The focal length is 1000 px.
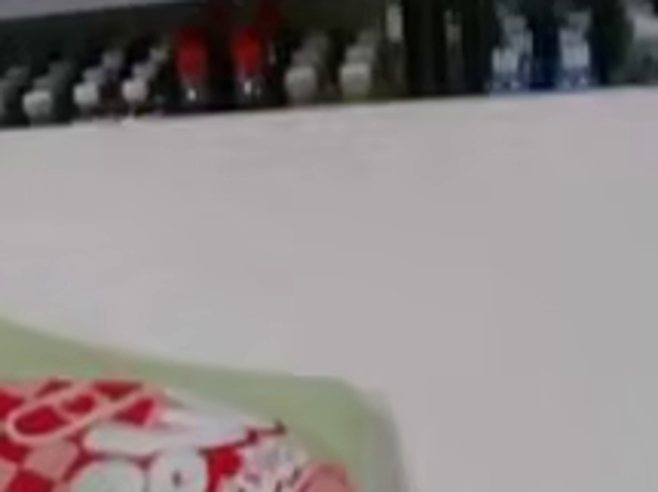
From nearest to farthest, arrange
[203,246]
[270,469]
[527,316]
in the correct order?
[270,469] < [527,316] < [203,246]

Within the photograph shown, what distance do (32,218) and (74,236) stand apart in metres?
0.035

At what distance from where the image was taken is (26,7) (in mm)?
1278

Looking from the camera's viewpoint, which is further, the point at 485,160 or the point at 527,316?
the point at 485,160

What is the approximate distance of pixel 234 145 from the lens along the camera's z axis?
0.531 metres

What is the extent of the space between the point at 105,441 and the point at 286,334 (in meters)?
0.083

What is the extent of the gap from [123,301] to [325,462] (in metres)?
0.140

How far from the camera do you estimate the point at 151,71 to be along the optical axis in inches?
53.82

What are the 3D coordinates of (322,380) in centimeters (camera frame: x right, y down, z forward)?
(-0.2, 4.6, 33.7)

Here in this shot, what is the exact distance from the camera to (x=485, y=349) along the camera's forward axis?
13.49 inches

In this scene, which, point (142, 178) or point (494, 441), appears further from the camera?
point (142, 178)

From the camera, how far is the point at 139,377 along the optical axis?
0.347 metres

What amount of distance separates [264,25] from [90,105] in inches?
10.04

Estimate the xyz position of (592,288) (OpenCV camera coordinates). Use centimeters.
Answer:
(9.6, 1.6, 36.8)

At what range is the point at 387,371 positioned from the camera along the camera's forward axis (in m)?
0.338

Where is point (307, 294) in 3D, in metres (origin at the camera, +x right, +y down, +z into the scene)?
(-0.009, 0.020, 0.389)

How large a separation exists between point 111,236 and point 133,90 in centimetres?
91.6

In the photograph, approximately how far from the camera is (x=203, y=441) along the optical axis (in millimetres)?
301

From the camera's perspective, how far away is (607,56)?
127.7 centimetres

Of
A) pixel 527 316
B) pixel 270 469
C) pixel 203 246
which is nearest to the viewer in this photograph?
pixel 270 469

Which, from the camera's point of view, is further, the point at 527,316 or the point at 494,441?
the point at 527,316

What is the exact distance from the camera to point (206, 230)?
1.470ft

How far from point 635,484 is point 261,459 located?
4.23 inches
